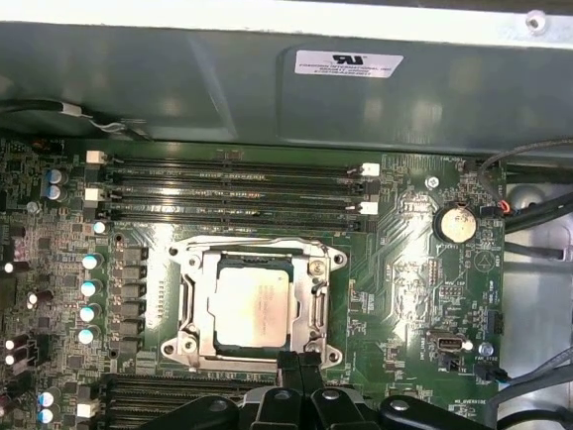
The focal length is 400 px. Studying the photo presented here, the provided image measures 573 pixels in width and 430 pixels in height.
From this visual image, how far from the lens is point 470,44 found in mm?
80

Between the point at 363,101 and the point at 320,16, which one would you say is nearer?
the point at 320,16

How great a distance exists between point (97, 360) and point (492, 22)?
237 millimetres

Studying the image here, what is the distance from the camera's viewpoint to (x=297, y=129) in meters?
0.196

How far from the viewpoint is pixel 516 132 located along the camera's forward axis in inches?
7.23

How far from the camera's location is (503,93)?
13.4 cm

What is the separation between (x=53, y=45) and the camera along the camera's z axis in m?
0.113

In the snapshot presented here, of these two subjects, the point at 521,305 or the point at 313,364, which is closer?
the point at 313,364

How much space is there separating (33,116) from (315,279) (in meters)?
0.166

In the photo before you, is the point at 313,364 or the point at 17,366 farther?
the point at 17,366

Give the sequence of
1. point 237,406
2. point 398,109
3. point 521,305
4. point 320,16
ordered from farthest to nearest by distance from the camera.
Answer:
point 521,305 → point 398,109 → point 237,406 → point 320,16

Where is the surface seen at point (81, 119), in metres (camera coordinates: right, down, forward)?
(-0.102, -0.048, 0.192)

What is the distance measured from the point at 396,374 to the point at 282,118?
15.7 cm

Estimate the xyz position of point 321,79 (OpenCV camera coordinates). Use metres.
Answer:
(0.012, -0.045, 0.130)

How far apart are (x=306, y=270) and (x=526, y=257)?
5.52 inches

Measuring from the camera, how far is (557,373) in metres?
0.180

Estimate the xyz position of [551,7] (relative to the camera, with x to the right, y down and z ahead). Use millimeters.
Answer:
(53, -41, 80)

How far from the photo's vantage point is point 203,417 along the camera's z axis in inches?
3.95

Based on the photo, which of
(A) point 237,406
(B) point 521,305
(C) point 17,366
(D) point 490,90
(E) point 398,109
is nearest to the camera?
(A) point 237,406

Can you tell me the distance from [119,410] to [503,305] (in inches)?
9.22

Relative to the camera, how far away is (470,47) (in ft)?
0.268

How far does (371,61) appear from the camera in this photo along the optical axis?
0.115 metres

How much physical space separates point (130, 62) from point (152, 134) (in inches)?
3.88
